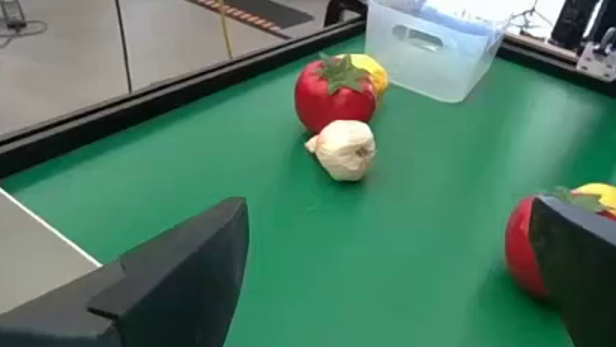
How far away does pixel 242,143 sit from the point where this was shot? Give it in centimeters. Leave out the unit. 40.0
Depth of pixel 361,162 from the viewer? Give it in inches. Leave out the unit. 14.2
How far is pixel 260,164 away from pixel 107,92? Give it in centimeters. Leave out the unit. 201.9
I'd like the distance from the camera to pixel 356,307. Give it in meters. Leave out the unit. 0.276
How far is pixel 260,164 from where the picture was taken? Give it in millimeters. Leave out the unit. 379
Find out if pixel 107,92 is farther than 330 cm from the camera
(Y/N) N
